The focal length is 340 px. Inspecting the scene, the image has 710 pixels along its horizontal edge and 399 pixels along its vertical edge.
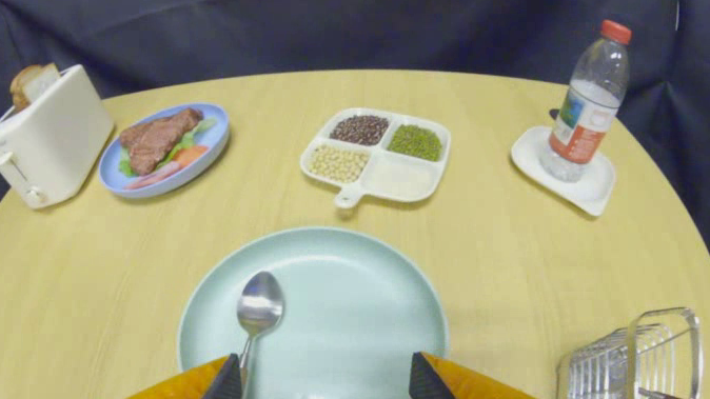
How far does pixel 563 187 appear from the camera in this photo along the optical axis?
1.178 ft

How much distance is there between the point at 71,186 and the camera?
356 millimetres

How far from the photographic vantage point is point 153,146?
0.40 m

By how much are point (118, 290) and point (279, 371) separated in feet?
0.64

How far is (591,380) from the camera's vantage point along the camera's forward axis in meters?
0.17

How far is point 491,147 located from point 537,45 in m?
0.51

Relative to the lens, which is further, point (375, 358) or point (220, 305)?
point (220, 305)

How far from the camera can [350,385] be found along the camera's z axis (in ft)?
0.70

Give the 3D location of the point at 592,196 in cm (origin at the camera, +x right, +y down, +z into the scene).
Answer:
(29.6, -0.9, 34.6)

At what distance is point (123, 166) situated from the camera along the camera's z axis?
39.0 cm

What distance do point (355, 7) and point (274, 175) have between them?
0.51m

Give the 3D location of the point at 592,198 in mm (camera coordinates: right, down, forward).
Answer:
(294, -6, 344)

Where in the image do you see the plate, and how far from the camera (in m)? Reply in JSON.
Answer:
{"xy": [376, 334], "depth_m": 0.244}

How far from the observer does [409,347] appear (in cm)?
23.4

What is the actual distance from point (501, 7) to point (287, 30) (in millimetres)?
493

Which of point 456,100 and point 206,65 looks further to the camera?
point 206,65

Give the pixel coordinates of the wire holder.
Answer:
(635, 365)

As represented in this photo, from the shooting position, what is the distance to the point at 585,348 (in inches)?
7.83

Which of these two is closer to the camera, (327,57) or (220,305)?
(220,305)
